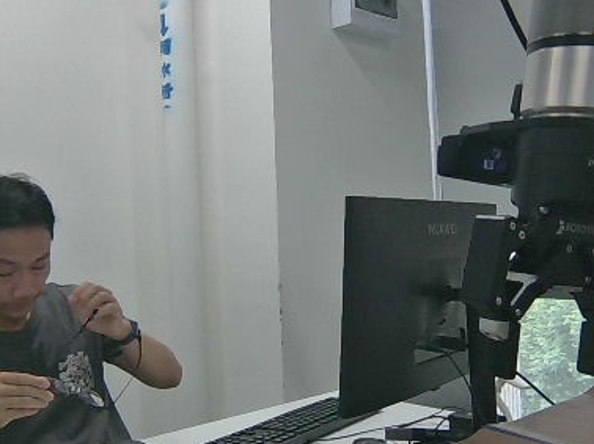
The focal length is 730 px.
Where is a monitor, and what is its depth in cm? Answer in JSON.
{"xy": [406, 245], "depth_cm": 113.0}
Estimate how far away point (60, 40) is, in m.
2.646
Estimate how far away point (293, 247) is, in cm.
252.3
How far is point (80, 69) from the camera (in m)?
2.697
